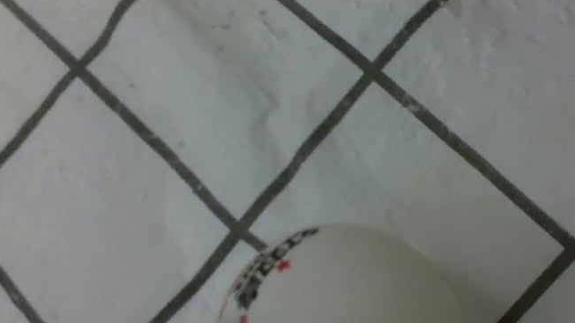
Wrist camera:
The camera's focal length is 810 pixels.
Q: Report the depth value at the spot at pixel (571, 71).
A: 14.4 centimetres
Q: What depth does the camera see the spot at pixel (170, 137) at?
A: 16.0 centimetres
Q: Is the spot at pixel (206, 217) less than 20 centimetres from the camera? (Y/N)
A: Y
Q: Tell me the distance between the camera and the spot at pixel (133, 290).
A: 15.5 centimetres
